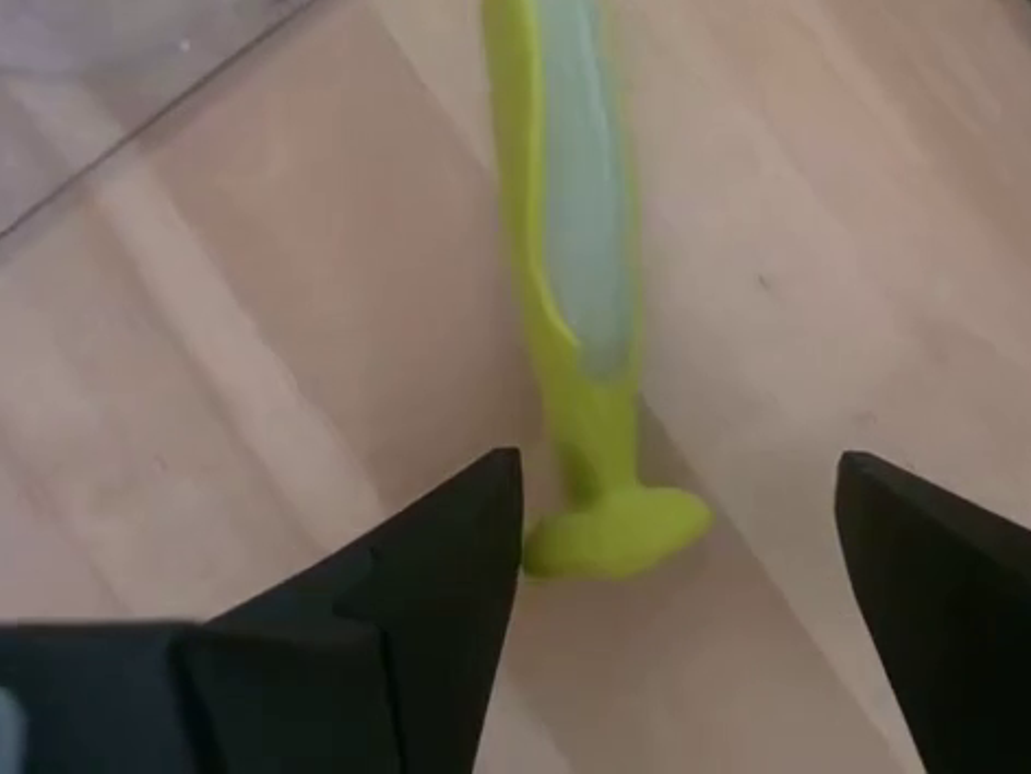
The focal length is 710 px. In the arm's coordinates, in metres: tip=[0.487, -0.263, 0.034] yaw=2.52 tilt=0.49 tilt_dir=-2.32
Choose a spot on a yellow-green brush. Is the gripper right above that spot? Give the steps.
Yellow-green brush: pixel (566, 248)
Where the gripper would land: (674, 498)
Offset right in the picture ~ -0.017 m
Offset up in the picture ~ 0.038 m
Picture right, in the arm's axes = (cos(yaw), sin(yaw)) = (cos(2.52), sin(2.52)) = (-0.813, 0.582)
Picture up, in the arm's axes = (-sin(yaw), cos(yaw)) = (-0.582, -0.813)
Move = offset right * picture right + offset up * picture up = -0.017 * (-0.813, 0.582) + 0.038 * (-0.582, -0.813) = (-0.008, -0.041) m
Goal = tip + move = (0.487, -0.263) + (-0.008, -0.041) = (0.479, -0.304) m
Distance to move = sqrt((-0.008)**2 + (-0.041)**2) = 0.042 m
Lined up (within 0.02 m)? 0.042 >= 0.02, so no
